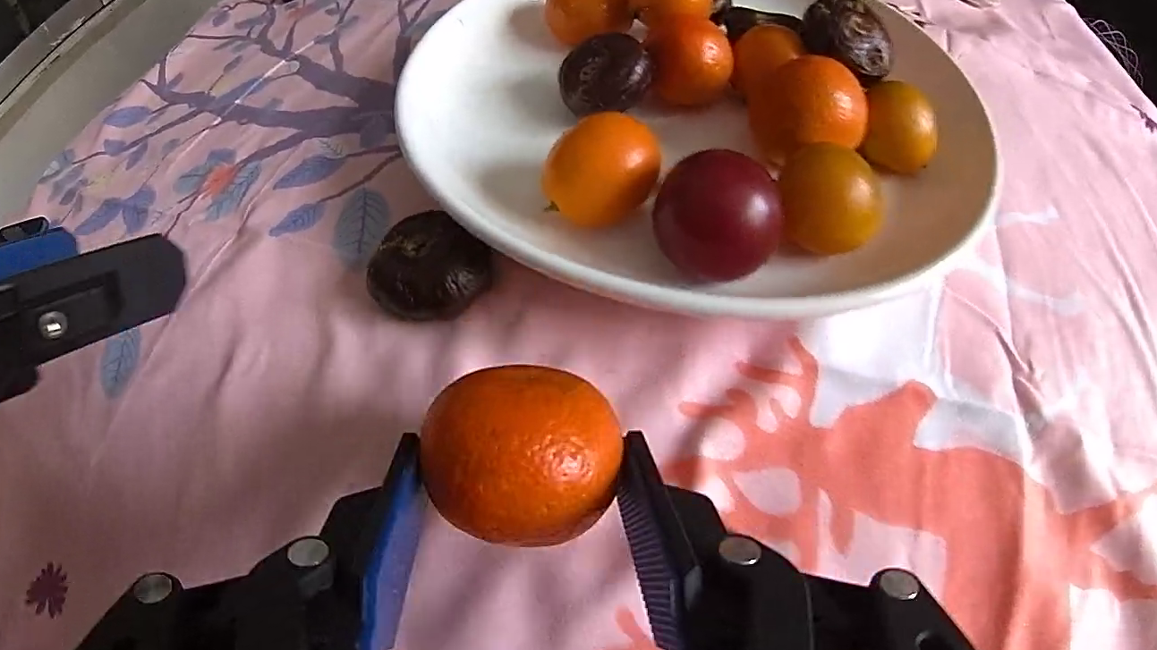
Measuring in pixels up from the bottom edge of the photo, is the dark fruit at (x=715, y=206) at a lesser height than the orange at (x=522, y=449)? no
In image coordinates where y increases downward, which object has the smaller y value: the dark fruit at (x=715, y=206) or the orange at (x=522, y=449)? the dark fruit
